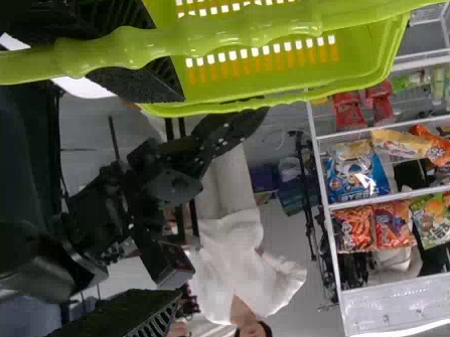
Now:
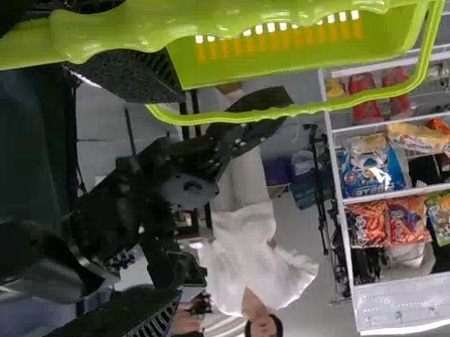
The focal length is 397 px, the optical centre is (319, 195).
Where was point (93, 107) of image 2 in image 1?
[76, 116]
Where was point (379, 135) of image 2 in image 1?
[363, 141]
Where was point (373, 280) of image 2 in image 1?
[361, 284]
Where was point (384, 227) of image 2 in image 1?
[369, 232]
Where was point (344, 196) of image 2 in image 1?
[330, 202]
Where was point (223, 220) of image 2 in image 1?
[210, 228]
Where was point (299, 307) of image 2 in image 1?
[288, 313]
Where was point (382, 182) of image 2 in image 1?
[367, 188]
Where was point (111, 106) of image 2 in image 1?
[95, 115]
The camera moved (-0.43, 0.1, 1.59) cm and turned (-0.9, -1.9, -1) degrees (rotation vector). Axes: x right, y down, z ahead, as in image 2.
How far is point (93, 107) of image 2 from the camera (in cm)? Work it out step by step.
Match in image 1: (76, 116)
Lens distortion: small
With the camera's turn undone = (76, 116) rotated by (0.9, 1.9, 1) degrees = (94, 107)
Shift in x = 94 - 93 = 1 px, too small to triangulate
Depth ~ 248.7 cm
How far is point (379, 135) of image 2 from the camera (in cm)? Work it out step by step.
Match in image 1: (363, 141)
Lens distortion: small
With the camera's turn undone = (363, 141) rotated by (0.9, 1.9, 1) degrees = (377, 135)
Shift in x = 377 - 379 = -2 px, too small to triangulate
Depth ~ 160.9 cm
